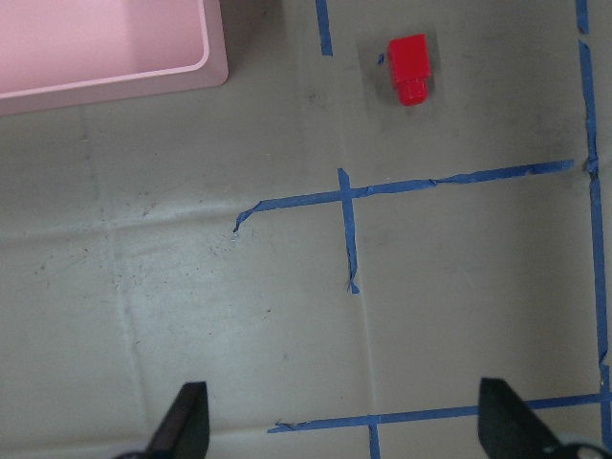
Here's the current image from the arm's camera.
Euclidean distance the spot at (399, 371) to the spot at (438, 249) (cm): 13.5
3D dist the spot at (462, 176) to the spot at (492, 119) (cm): 6.1
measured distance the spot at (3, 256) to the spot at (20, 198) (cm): 6.7
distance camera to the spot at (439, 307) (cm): 45.4
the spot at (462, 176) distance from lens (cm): 43.7
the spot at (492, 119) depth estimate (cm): 42.8
